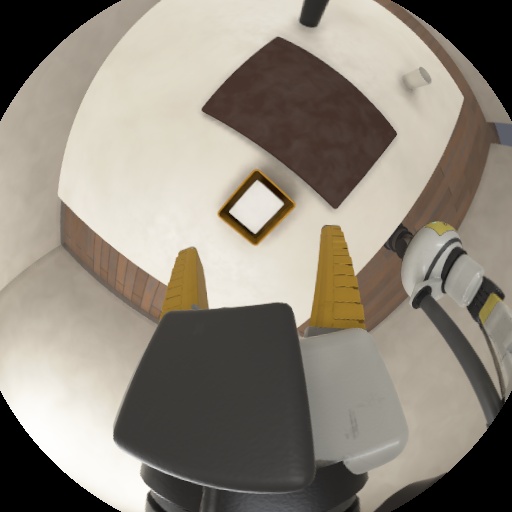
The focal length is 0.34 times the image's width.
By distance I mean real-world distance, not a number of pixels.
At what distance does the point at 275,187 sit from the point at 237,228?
5.99 inches

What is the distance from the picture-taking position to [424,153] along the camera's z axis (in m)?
0.335

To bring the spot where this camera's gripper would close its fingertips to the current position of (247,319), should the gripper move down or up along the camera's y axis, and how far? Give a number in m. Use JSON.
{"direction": "down", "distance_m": 0.020}

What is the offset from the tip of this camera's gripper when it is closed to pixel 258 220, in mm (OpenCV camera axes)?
(4, -87, 290)

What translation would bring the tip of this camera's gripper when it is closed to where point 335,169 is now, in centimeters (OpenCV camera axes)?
(21.3, -22.7, 23.0)

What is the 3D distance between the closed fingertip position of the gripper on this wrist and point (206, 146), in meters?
0.399

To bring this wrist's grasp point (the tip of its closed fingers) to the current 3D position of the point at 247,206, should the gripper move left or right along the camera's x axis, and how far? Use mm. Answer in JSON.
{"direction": "left", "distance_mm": 25}

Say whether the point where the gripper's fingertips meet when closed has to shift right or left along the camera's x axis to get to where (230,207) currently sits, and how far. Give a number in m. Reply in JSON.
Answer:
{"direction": "left", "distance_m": 0.075}

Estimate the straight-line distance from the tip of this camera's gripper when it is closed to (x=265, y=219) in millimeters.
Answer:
302

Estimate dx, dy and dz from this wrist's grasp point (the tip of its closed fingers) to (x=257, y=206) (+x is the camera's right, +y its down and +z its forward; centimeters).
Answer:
(0.1, -12.1, 27.3)

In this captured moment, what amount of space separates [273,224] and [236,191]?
0.434ft

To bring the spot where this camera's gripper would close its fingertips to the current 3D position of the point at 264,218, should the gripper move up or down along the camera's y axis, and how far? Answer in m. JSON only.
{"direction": "up", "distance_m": 0.092}

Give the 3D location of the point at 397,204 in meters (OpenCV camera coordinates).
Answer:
(0.482, -0.175, 0.438)

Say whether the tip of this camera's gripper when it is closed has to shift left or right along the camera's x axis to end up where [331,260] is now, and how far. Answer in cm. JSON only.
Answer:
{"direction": "right", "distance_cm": 4.3}

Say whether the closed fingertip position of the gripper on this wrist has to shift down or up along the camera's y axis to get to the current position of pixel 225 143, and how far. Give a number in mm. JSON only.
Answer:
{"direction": "up", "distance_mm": 295}

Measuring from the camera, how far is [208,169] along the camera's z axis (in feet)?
1.416

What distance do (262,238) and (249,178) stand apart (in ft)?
0.543

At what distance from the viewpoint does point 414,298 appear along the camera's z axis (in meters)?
0.360

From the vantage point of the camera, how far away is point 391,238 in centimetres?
65.9

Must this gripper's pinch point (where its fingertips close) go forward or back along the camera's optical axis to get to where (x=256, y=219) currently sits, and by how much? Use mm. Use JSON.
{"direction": "forward", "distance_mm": 289}
